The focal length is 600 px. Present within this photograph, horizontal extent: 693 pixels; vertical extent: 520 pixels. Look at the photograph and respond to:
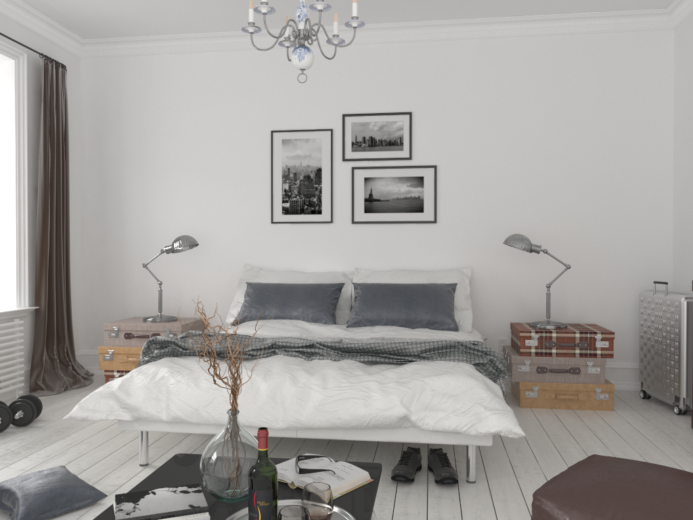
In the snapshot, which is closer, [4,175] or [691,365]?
[691,365]

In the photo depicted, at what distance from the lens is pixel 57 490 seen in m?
2.53

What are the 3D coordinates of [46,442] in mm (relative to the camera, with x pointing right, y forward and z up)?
(-1753, 3506, -1065)

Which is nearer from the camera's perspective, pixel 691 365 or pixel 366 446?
pixel 366 446

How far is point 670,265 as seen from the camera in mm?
4813

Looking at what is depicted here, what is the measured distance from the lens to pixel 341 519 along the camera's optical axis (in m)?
1.78

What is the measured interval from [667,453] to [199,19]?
15.0 ft

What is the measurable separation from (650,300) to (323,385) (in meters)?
2.83

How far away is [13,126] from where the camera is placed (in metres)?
4.69

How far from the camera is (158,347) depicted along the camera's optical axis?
3.44 m

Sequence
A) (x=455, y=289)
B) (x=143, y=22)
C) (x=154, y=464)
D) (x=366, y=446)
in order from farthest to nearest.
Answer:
(x=143, y=22) → (x=455, y=289) → (x=366, y=446) → (x=154, y=464)

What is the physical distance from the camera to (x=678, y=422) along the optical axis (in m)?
3.91

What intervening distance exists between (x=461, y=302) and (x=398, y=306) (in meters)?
0.56

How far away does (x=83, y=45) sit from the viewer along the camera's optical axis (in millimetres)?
5448

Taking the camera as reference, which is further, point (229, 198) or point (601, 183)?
point (229, 198)

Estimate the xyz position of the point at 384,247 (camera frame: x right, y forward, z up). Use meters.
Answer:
(0.33, 5.13, 0.11)

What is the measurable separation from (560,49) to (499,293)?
81.0 inches

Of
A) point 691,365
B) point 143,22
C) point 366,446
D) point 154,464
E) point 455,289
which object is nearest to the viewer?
point 154,464

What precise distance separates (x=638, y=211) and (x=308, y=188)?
2.72m

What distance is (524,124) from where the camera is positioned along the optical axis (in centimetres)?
495

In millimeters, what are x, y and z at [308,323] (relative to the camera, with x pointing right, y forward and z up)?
(-278, 4435, -473)

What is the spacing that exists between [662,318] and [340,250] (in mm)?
2531

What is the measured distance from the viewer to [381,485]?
286 centimetres
